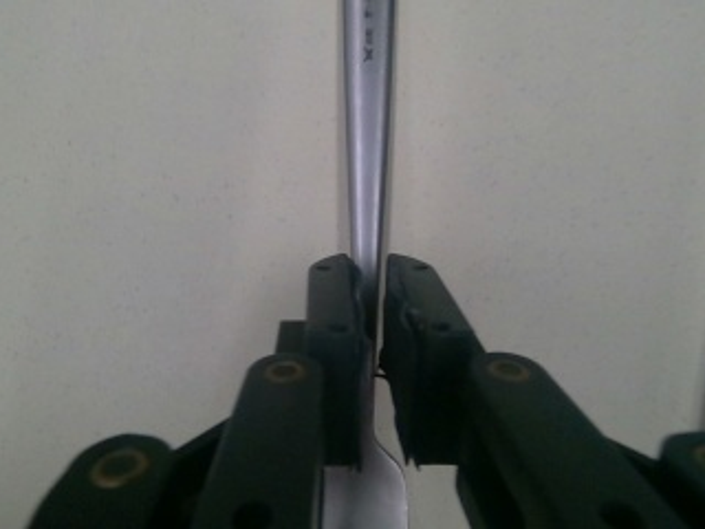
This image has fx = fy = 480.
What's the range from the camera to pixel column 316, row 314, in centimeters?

Along the camera's viewing axis, pixel column 316, row 314 is 7.7 cm out.

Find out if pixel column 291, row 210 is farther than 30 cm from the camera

No.

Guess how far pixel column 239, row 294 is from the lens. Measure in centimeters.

Looking through the camera, pixel column 239, row 294 is about 12.3 cm away.

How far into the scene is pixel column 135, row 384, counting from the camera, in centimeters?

The camera is separated from pixel column 135, row 384 by 12.1 cm.

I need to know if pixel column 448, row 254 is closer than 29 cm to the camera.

Yes.

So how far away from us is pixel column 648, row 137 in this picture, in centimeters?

In camera coordinates, pixel column 648, row 137 has a depth of 12.6 cm.

